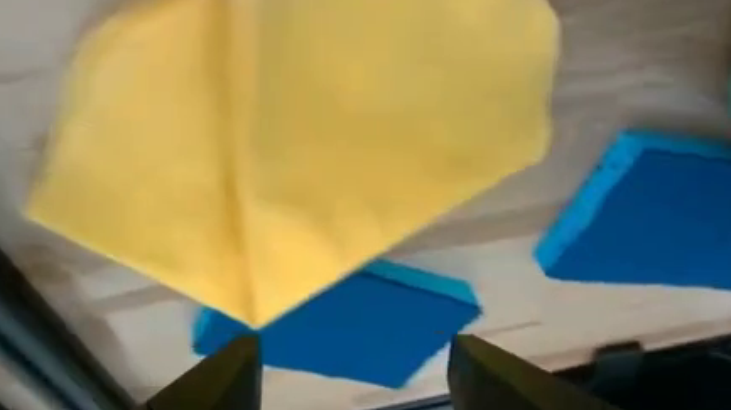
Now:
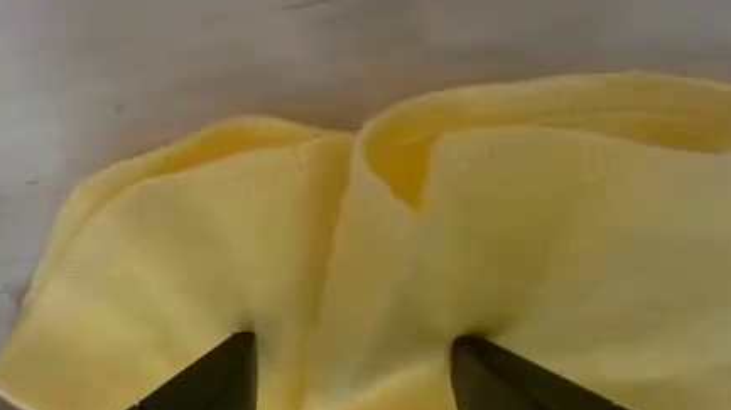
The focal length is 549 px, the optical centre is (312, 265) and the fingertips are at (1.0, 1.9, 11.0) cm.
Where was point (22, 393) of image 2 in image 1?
[52, 225]
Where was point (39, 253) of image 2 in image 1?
[55, 108]
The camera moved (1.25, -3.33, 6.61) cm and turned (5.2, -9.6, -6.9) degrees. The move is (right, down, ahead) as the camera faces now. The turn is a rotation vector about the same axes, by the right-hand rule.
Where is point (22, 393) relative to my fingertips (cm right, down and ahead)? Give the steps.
Same point in image 1: (52, 225)
Lens distortion: small
Corrected for the turn = (52, 225) rotated by (-5.2, 9.6, 6.9) degrees = (161, 252)
Parallax in y = 252 − 393 = -141 px
Pixels from centre = 252 − 265 = -13 px
Depth = (focal length × move down − pixels from centre × move ahead) / parallax = (549 × (-3.33) − (-13) × 6.61) / (-141) = (-1828.17 − (-85.93)) / (-141) = -1742.24 / (-141) = 12.4 cm
Right of the camera = (x − centre x) × depth / focal length = (22 − 312) × 12.4 / 549 = -6.6 cm
Down from the camera = (y − centre y) × depth / focal length = (393 − 265) × 12.4 / 549 = 2.9 cm
From the fingertips = (right, down, depth) − fingertips = (-6.6, 2.9, 12.4) − (1.0, 1.9, 11.0) = (-7.6, 1.0, 1.4) cm
If I closed now, would that point be between the fingertips? no
